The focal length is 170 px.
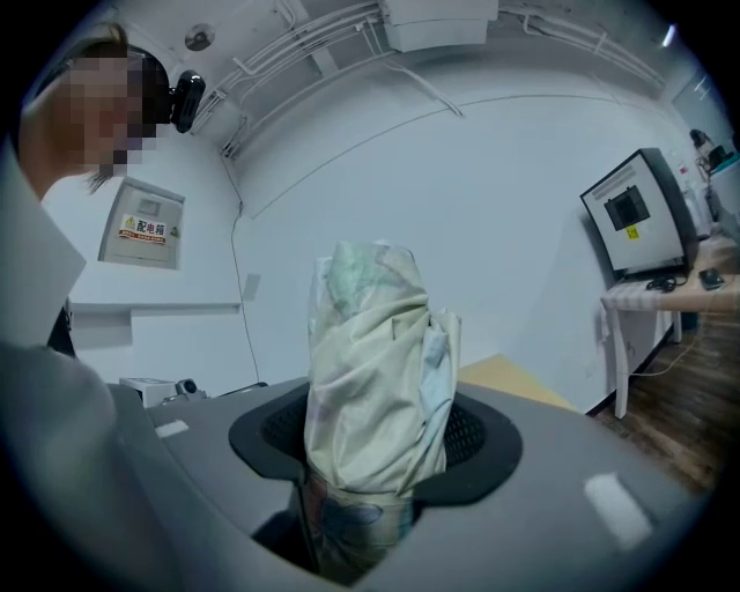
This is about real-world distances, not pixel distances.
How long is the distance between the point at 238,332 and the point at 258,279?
1.270 feet

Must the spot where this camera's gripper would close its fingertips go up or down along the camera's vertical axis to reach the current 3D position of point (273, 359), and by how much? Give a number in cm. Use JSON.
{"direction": "down", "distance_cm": 38.4}

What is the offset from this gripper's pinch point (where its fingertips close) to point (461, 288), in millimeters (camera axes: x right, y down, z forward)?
(414, -77, 629)

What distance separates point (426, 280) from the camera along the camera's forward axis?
78.8 cm

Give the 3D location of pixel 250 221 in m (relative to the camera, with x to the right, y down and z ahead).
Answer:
(-0.946, -0.565, 1.147)

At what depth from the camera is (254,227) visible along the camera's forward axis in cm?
114.8

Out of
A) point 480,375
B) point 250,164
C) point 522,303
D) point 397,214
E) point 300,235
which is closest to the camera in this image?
point 480,375

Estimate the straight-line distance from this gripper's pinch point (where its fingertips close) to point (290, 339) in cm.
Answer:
104.2

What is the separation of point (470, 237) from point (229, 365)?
1473 mm

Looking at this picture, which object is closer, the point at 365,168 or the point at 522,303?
the point at 522,303

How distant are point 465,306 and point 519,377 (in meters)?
0.366

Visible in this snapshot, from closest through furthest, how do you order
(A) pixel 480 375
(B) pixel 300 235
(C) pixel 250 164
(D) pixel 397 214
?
(A) pixel 480 375 < (D) pixel 397 214 < (B) pixel 300 235 < (C) pixel 250 164

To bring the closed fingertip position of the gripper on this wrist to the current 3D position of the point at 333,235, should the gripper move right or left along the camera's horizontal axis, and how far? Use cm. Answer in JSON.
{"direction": "left", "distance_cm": 20.7}

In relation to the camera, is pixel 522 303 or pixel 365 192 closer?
pixel 522 303

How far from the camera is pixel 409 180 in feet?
2.715

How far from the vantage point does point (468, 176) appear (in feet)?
2.413

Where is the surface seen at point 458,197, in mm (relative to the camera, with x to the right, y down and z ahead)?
(432, -481, 752)

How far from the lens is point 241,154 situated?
1.212 m

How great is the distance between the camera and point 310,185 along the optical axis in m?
1.016

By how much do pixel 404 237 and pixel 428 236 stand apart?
0.386ft

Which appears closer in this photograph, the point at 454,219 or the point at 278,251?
the point at 454,219

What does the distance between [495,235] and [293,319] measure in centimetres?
117.9

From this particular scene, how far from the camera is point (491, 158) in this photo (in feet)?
2.277

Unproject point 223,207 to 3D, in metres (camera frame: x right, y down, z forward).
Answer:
(-1.163, -0.679, 1.048)

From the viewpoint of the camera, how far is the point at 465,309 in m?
0.726

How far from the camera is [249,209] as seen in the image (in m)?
1.178

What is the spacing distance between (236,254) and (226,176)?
2.804 feet
